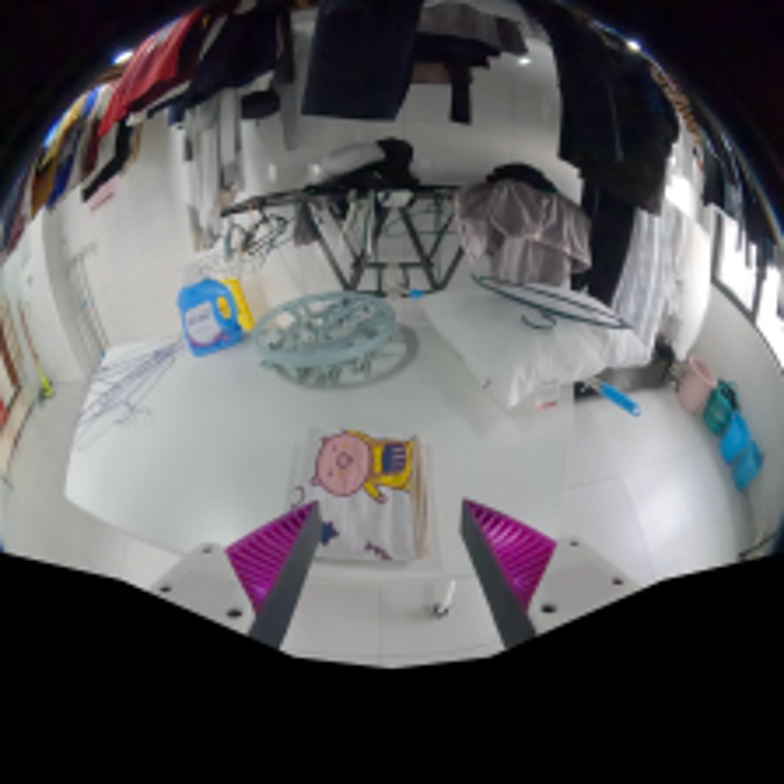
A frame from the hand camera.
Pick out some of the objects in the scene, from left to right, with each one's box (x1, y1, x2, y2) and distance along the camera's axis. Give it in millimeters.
blue detergent bottle: [178, 262, 242, 357], 645 mm
black metal rack: [220, 186, 466, 298], 1024 mm
gray shirt: [455, 182, 592, 287], 948 mm
wire clothes hanger: [472, 273, 630, 332], 507 mm
black garment: [486, 164, 556, 192], 979 mm
black garment: [574, 182, 637, 304], 894 mm
blue handled brush: [584, 378, 640, 416], 571 mm

